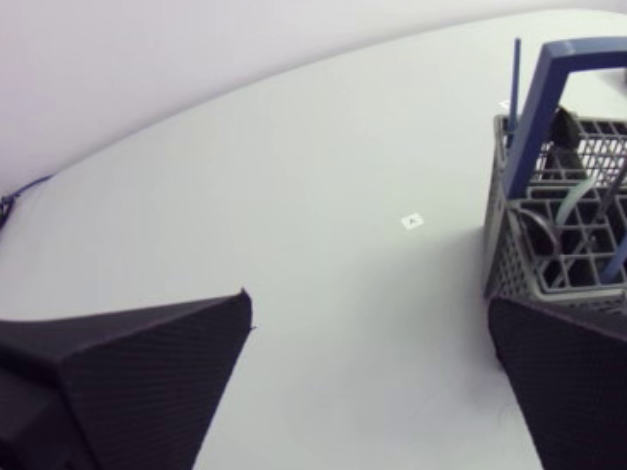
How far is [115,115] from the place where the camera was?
55.3 centimetres

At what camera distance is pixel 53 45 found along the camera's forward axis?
16.92 inches

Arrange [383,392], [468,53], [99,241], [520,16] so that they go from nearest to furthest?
[383,392] → [99,241] → [468,53] → [520,16]

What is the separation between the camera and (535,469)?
195mm

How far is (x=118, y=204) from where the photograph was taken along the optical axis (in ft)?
1.53

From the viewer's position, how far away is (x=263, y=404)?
0.27 metres

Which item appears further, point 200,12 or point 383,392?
point 200,12

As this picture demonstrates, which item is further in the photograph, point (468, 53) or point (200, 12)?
point (468, 53)

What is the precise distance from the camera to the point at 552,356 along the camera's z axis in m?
0.07

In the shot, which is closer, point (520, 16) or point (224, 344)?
point (224, 344)

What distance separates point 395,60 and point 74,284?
0.55 metres

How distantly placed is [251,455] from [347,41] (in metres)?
0.61

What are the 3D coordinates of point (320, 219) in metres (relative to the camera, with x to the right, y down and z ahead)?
(0.007, -0.015, 0.377)

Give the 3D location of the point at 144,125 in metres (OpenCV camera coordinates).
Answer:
(-0.287, -0.174, 0.586)

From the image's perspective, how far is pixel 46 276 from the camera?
41.4 centimetres

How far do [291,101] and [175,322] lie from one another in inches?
19.55

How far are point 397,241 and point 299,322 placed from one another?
11.2cm

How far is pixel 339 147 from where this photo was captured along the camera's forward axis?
1.442ft

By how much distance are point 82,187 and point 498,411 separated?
1.935 ft

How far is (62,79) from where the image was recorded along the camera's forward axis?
0.47 m

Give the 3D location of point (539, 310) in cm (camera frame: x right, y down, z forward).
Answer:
(4.8, 1.7, 7.3)

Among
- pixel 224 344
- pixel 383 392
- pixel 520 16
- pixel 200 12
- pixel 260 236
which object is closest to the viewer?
pixel 224 344

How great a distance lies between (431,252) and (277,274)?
13.7cm
